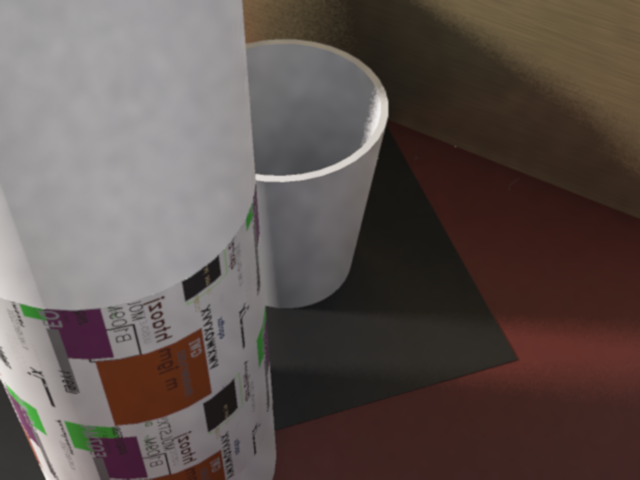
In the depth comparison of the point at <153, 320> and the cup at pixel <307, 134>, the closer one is the point at <153, 320>.
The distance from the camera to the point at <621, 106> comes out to 405 millimeters.
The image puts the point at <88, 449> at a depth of 300 millimeters.
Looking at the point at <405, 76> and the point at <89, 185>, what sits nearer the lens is the point at <89, 185>.
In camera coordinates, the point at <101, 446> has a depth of 298 millimeters.
